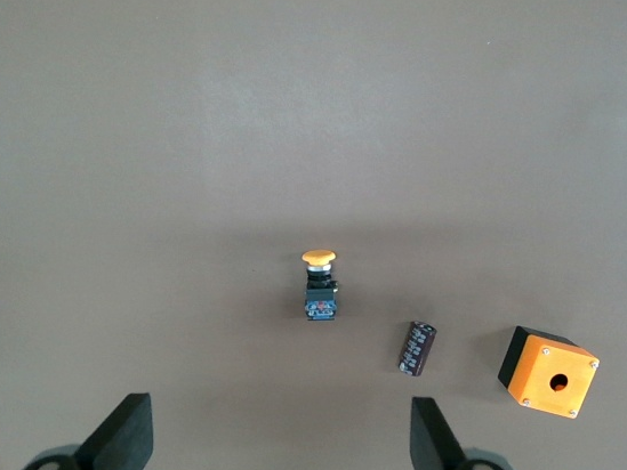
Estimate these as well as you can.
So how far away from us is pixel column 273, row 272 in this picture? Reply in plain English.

Measured from the camera, pixel column 273, row 272 is 54.0 cm away.

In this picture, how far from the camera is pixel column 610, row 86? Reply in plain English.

The depth of pixel column 610, row 86 is 50.5 cm.

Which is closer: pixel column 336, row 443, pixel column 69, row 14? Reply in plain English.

In the comparison between pixel column 336, row 443 and pixel column 69, row 14, the closer to the camera is pixel column 69, row 14.

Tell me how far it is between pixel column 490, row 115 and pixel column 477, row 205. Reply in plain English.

The actual distance between pixel column 490, row 115 and pixel column 477, row 205 is close to 10.4 cm.

